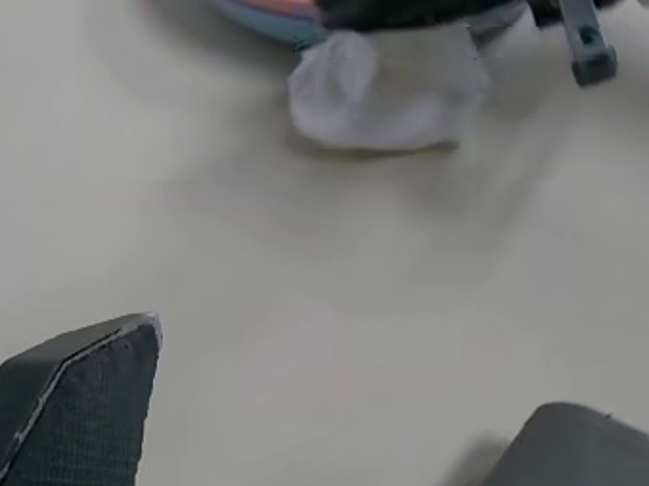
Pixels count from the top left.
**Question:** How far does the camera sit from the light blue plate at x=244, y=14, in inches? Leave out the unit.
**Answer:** 13.1

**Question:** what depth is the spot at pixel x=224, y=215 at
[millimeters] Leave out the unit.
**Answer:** 277

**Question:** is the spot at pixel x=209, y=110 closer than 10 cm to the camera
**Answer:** no

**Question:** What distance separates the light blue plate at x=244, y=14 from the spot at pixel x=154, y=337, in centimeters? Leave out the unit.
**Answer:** 25.9

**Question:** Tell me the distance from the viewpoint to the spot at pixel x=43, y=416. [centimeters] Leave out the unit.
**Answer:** 6.9

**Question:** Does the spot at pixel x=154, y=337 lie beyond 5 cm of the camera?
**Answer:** yes

